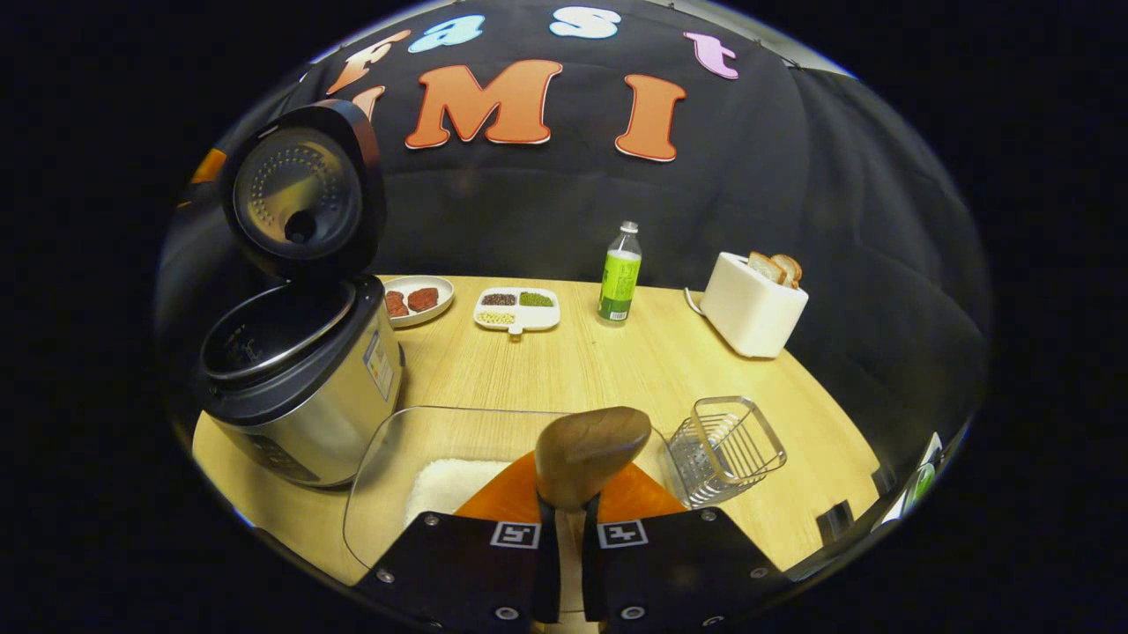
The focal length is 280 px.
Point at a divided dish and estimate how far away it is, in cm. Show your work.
Position in the image: (515, 310)
Edges: (473, 311), (560, 311)
Apparent span = 560 - 473 = 87 px
Real span ~ 16.2 cm
Depth = focal length * real span / apparent span = 280 * 16.2 / 87 = 52.1 cm
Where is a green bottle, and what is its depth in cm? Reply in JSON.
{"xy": [619, 273], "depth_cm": 45.6}
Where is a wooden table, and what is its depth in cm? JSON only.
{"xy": [617, 370], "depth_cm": 39.2}
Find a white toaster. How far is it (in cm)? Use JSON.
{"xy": [753, 304], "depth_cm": 39.9}
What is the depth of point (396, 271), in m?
0.674
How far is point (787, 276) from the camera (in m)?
0.390
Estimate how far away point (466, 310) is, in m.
0.526
